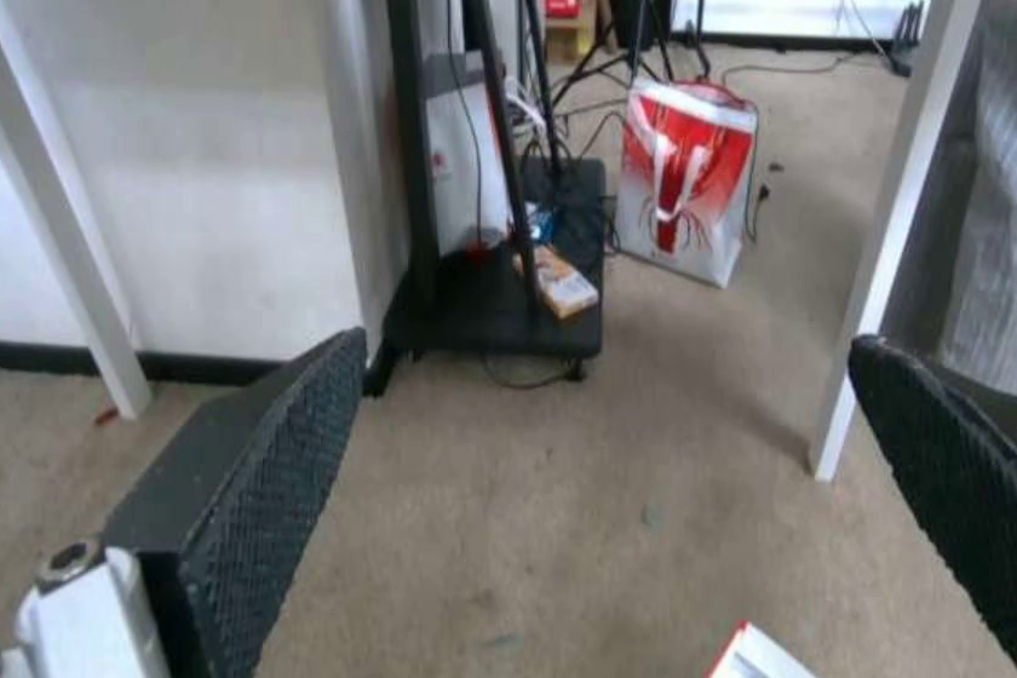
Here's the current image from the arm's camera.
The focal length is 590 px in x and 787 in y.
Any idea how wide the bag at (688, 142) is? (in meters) About 0.287 m.
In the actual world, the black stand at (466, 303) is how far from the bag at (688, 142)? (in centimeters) About 54.4 cm.
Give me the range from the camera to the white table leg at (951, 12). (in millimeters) About 660 mm.
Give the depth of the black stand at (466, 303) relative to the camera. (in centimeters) About 116.7 cm.
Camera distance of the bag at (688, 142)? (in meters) About 1.269 m.
